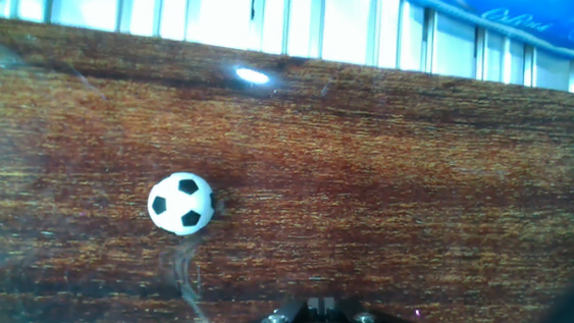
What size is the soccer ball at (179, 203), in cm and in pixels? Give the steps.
Real size ≈ 3.3 cm
Endpoints: (148, 203), (212, 203)
Apparent size = 212 − 148 = 64 px
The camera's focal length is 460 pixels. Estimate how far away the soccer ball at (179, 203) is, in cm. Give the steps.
Depth = focal length × real size ÷ apparent size = 460 × 3.3 ÷ 64 = 23.7 cm
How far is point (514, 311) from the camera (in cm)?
32.4
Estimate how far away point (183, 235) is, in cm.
27.9
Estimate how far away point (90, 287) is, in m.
0.266
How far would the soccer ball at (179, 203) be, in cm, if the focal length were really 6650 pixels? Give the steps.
Depth = focal length × real size ÷ apparent size = 6650 × 3.3 ÷ 64 = 342.9 cm
